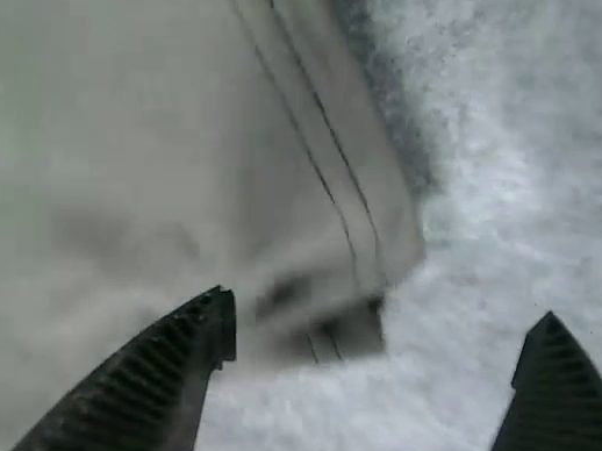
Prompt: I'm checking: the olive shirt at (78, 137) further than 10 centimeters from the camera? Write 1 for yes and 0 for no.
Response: 1

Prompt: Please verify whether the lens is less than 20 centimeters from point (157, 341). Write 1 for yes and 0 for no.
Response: 1

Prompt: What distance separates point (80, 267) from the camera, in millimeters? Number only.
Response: 168

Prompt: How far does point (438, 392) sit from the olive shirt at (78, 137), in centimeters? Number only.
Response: 14.5

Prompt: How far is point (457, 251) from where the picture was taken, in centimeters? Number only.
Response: 16.1

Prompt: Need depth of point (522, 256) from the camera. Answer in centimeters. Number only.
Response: 16.2

